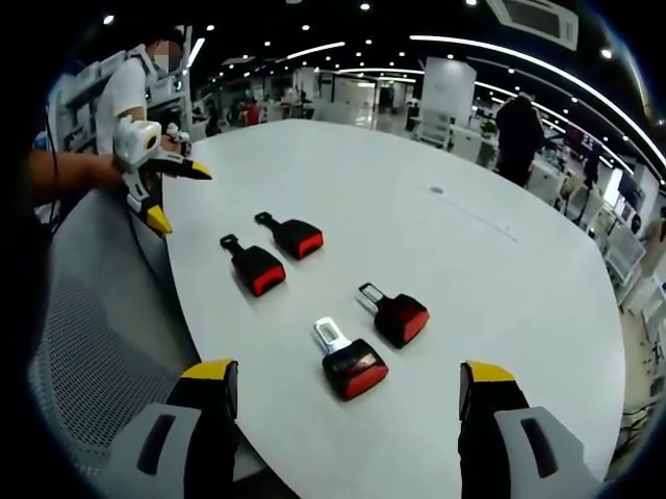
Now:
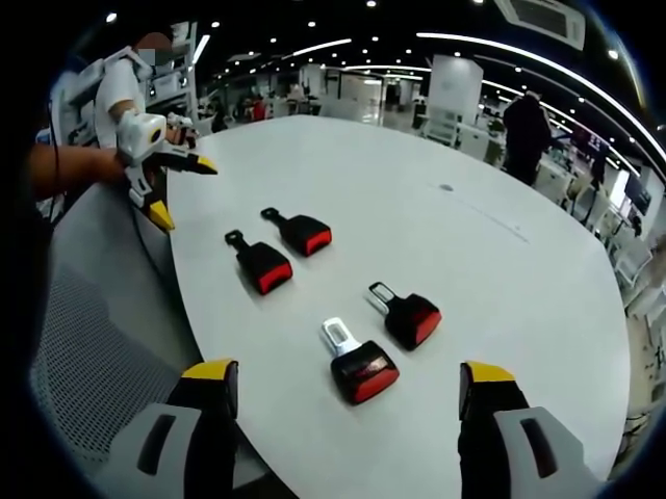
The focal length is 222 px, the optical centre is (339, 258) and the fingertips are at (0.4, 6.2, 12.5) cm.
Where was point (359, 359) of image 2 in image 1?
[349, 356]
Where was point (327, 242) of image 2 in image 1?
[319, 245]
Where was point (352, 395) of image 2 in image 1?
[343, 391]
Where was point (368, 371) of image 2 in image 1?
[358, 368]
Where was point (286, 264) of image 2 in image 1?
[279, 267]
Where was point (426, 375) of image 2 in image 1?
[415, 372]
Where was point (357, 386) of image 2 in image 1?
[347, 382]
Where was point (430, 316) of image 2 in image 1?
[417, 315]
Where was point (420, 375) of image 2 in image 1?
[410, 372]
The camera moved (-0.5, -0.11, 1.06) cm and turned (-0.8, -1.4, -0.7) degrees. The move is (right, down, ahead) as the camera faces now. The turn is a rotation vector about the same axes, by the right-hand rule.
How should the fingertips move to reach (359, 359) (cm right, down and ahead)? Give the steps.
Match in image 1: (349, 356)
Lens distortion: small
Without the rotation = (349, 356) rotated by (0.8, 1.4, 0.7) degrees = (353, 353)
Parallax in x = 353 − 359 = -6 px, too small to triangulate
Depth ≈ 18.5 cm
Right of the camera ≈ 1.8 cm
Down from the camera ≈ 9.2 cm
From the fingertips = (right, down, depth) − fingertips = (1.8, 9.2, 18.5) − (0.4, 6.2, 12.5) = (1.4, 3.0, 6.0) cm
Would the fingertips close on that exact spot? no
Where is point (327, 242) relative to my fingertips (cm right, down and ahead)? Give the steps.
Match in image 1: (319, 245)
Lens distortion: small
Without the rotation = (319, 245) rotated by (0.8, 1.4, 0.7) degrees = (325, 242)
Parallax in x = 325 − 327 = -2 px, too small to triangulate
Depth ≈ 32.5 cm
Right of the camera = (x − centre x) × depth ÷ focal length = (327 − 339) × 32.5 ÷ 222 = -1.8 cm
Down from the camera = (y − centre y) × depth ÷ focal length = (242 − 258) × 32.5 ÷ 222 = -2.3 cm
From the fingertips = (right, down, depth) − fingertips = (-1.8, -2.3, 32.5) − (0.4, 6.2, 12.5) = (-2.2, -8.5, 20.0) cm
Would the fingertips close on that exact spot? no
